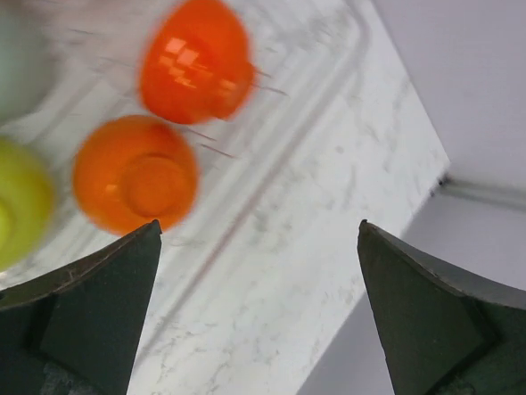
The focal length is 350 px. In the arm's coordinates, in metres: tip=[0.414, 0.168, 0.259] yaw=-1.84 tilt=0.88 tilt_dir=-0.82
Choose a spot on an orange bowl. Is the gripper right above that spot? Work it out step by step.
Orange bowl: at (135, 171)
Going straight down, the gripper lands at: (153, 183)
Gap right in the picture ~ -0.013 m
Gap up in the picture ~ 0.011 m
Picture right, in the arm's axes = (cos(yaw), sin(yaw)) = (cos(-1.84), sin(-1.84)) = (-0.266, -0.964)
Picture up, in the arm's axes = (-sin(yaw), cos(yaw)) = (0.964, -0.266)
Move = gap right * picture right + gap up * picture up = -0.013 * (-0.266, -0.964) + 0.011 * (0.964, -0.266) = (0.014, 0.010) m
Goal = tip + move = (0.414, 0.168) + (0.014, 0.010) = (0.428, 0.178) m
Distance to move = sqrt(0.014**2 + 0.010**2) = 0.017 m
Lined up (within 0.02 m)? 0.017 < 0.02, so yes
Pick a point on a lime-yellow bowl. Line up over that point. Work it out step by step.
Lime-yellow bowl: at (17, 192)
Going straight down, the gripper lands at: (153, 183)
Gap right in the picture ~ -0.093 m
Gap up in the picture ~ 0.001 m
Picture right, in the arm's axes = (cos(yaw), sin(yaw)) = (cos(-1.84), sin(-1.84)) = (-0.266, -0.964)
Picture up, in the arm's axes = (-sin(yaw), cos(yaw)) = (0.964, -0.266)
Move = gap right * picture right + gap up * picture up = -0.093 * (-0.266, -0.964) + 0.001 * (0.964, -0.266) = (0.026, 0.089) m
Goal = tip + move = (0.414, 0.168) + (0.026, 0.089) = (0.440, 0.257) m
Distance to move = sqrt(0.026**2 + 0.089**2) = 0.093 m
Already lined up (within 0.02 m)? 0.093 >= 0.02, so no
